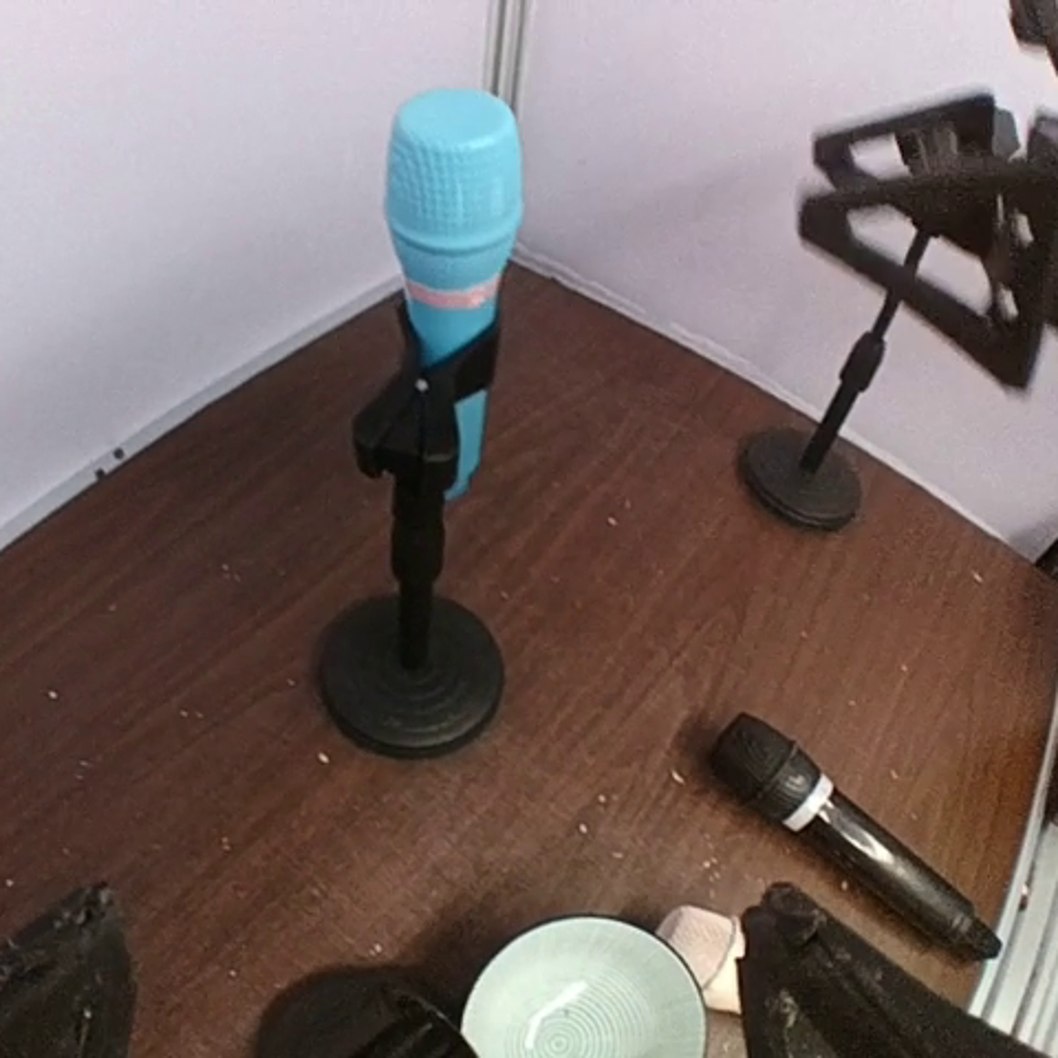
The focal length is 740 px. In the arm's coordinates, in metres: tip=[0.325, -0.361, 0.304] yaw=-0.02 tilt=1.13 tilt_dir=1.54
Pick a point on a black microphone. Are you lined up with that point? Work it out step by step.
Black microphone: at (754, 759)
Going straight down, the gripper lands at: (416, 1039)
Gap right in the picture ≈ 0.185 m
Gap up in the picture ≈ 0.139 m
Picture right, in the arm's axes = (cos(yaw), sin(yaw)) = (cos(-0.02), sin(-0.02)) = (1.000, -0.020)
Picture up, in the arm's axes = (-sin(yaw), cos(yaw)) = (0.020, 1.000)
Move = gap right × picture right + gap up × picture up = 0.185 × (1.000, -0.020) + 0.139 × (0.020, 1.000) = (0.188, 0.135) m
Target = tip + move = (0.325, -0.361) + (0.188, 0.135) = (0.513, -0.226) m
Distance to move = √(0.188² + 0.135²) = 0.231 m
Lined up (within 0.02 m)? 0.231 ≥ 0.02, so no
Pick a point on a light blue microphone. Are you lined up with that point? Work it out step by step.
Light blue microphone: at (457, 153)
Going straight down, the gripper lands at: (416, 1039)
Gap right in the picture ≈ 0.004 m
Gap up in the picture ≈ 0.191 m
Picture right, in the arm's axes = (cos(yaw), sin(yaw)) = (cos(-0.02), sin(-0.02)) = (1.000, -0.020)
Picture up, in the arm's axes = (-sin(yaw), cos(yaw)) = (0.020, 1.000)
Move = gap right × picture right + gap up × picture up = 0.004 × (1.000, -0.020) + 0.191 × (0.020, 1.000) = (0.008, 0.191) m
Target = tip + move = (0.325, -0.361) + (0.008, 0.191) = (0.333, -0.170) m
Distance to move = √(0.008² + 0.191²) = 0.191 m
Lined up (within 0.02 m)? 0.191 ≥ 0.02, so no
